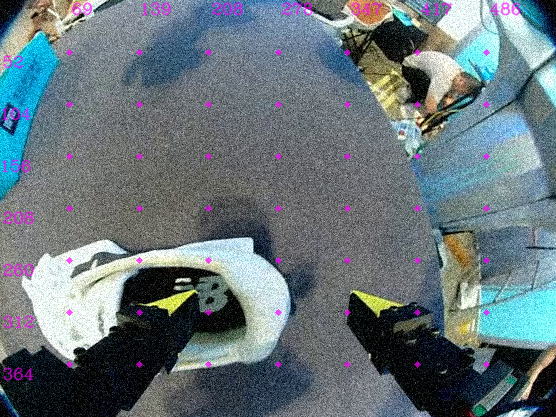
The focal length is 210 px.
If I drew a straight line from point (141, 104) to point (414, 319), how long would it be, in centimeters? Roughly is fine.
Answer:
~33cm.
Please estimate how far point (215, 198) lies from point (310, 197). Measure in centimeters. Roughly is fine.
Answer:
~10cm.
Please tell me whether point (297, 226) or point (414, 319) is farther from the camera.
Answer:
Point (297, 226).
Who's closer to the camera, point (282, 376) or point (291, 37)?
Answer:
Point (282, 376).
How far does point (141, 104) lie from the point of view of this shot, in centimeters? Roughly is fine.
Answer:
~21cm.
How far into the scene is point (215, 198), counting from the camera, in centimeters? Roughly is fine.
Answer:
~20cm.
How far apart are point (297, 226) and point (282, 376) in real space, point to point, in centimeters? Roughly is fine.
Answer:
~17cm.
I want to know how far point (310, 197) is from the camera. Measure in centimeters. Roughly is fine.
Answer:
~22cm.
